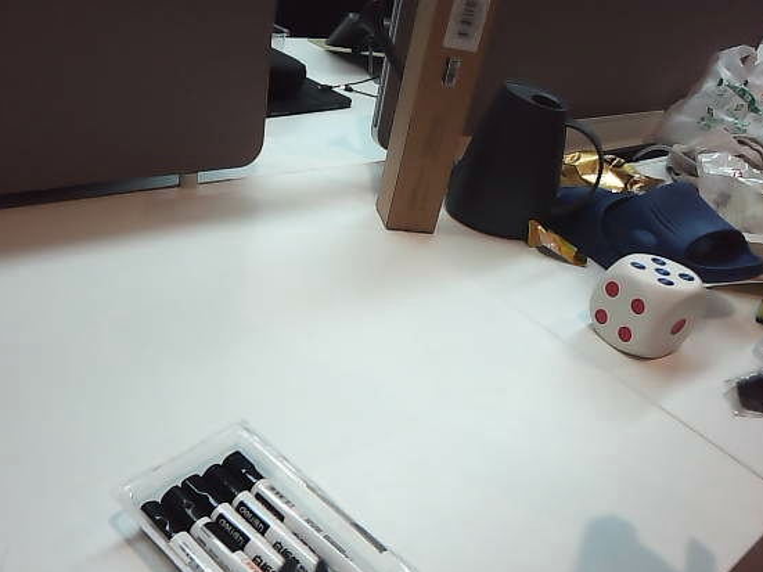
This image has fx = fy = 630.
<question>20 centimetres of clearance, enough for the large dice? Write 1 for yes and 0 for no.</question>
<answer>1</answer>
